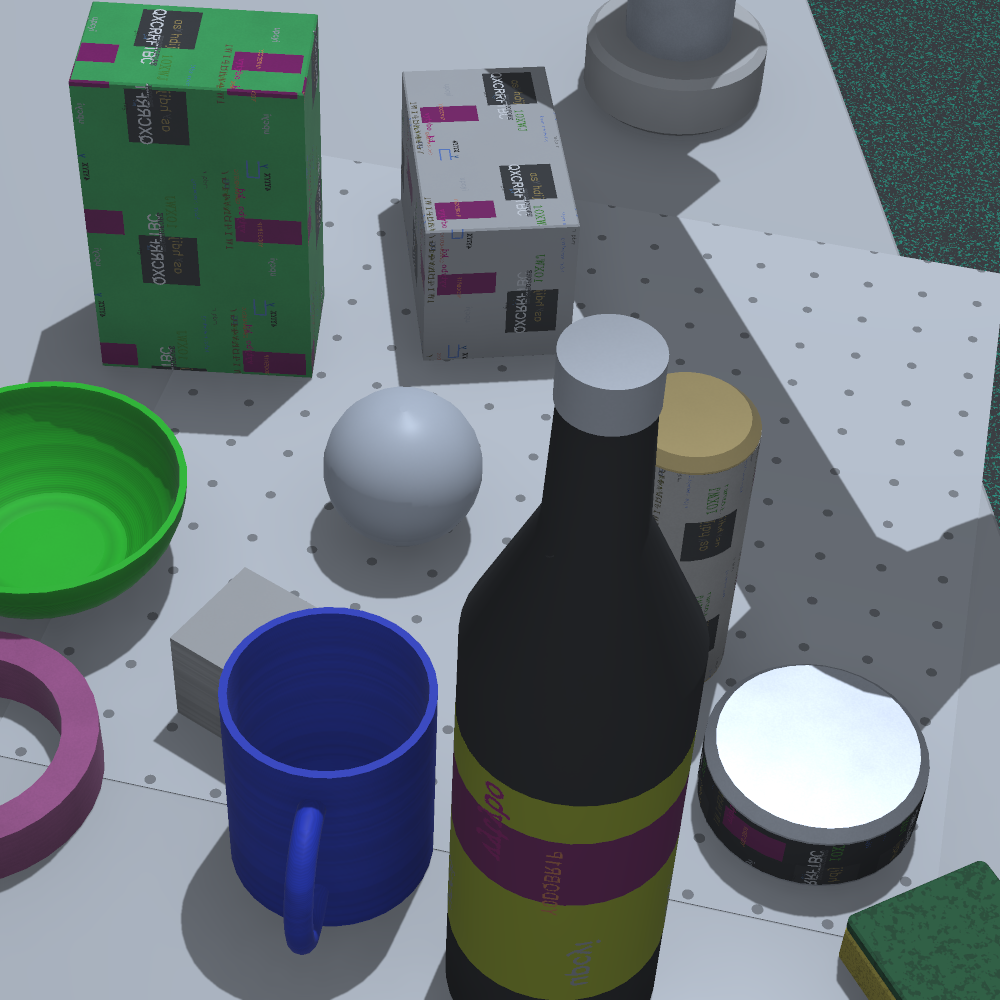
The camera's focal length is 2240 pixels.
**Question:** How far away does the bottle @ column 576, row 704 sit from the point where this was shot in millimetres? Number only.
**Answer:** 646

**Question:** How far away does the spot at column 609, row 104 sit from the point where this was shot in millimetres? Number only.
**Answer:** 1157

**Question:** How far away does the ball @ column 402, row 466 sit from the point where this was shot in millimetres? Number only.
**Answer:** 902

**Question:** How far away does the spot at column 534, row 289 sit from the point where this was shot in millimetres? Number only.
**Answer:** 1006

